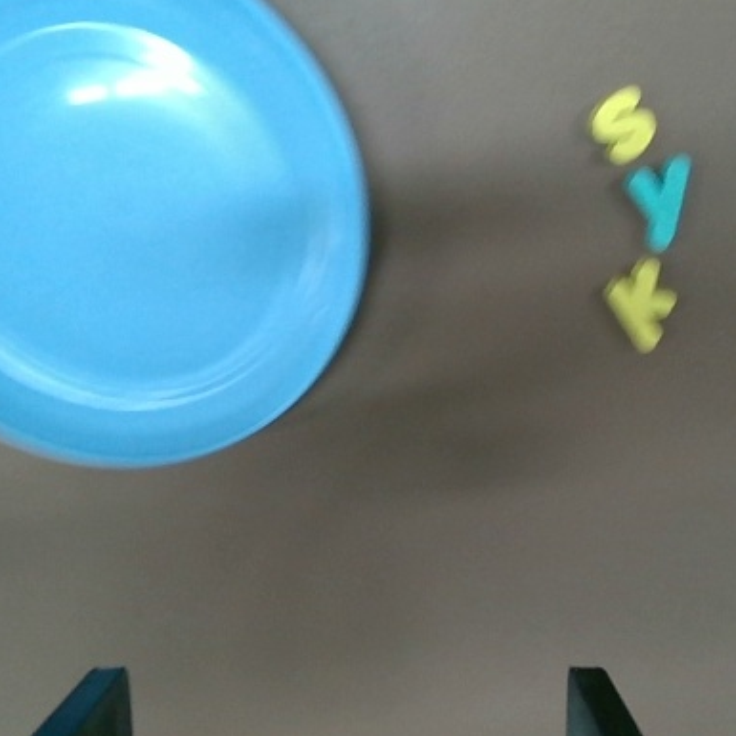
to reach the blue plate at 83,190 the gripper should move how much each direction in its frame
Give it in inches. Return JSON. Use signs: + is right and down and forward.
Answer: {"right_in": -4.4, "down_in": -5.3, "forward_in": 5.2}
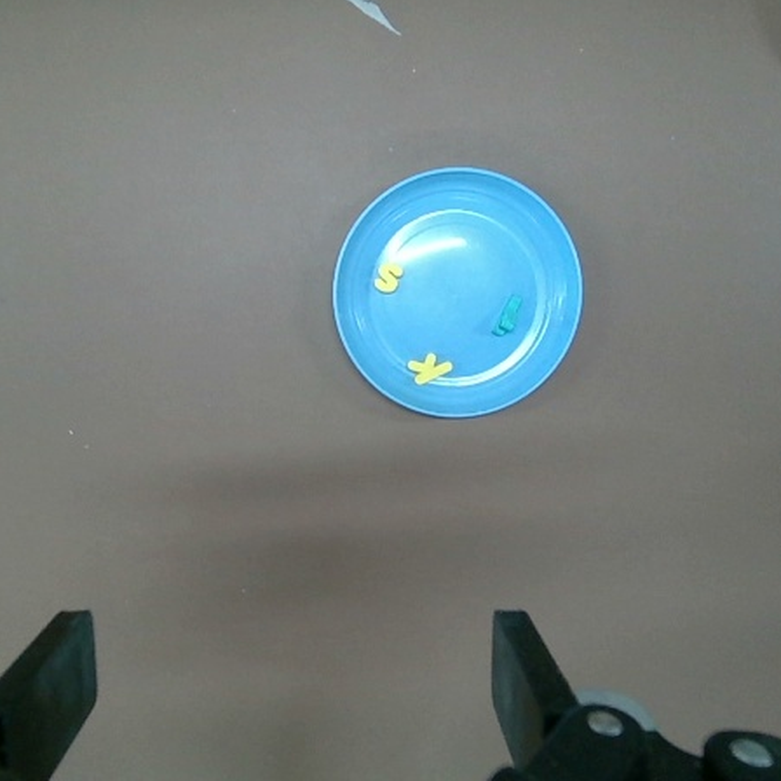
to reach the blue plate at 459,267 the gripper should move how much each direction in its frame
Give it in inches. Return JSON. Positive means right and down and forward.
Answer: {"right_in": 4.3, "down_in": -4.4, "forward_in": 15.7}
